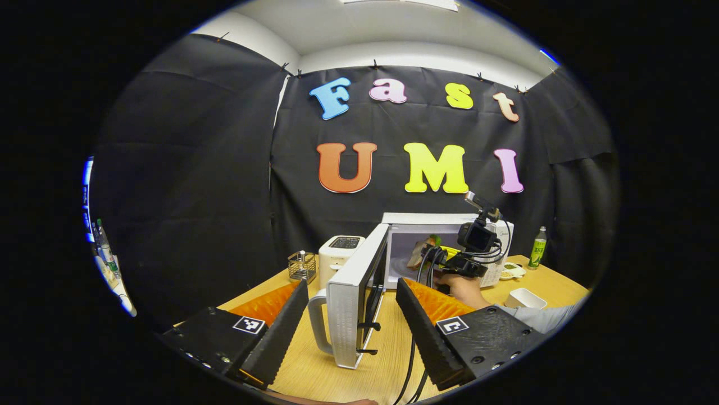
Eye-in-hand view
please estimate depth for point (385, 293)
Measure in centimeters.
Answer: 48 centimeters
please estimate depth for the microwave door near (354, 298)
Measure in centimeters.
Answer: 14 centimeters
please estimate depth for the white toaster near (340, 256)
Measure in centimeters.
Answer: 43 centimeters
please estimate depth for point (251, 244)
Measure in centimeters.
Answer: 79 centimeters
